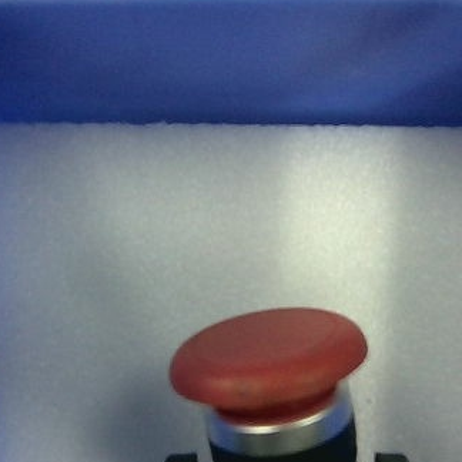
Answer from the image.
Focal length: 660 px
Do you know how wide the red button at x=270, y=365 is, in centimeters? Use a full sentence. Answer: The real-world width of the red button at x=270, y=365 is close to 3.9 centimeters.
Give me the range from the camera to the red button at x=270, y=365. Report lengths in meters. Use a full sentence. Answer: From the viewpoint of this photo, the red button at x=270, y=365 is 0.130 meters away.
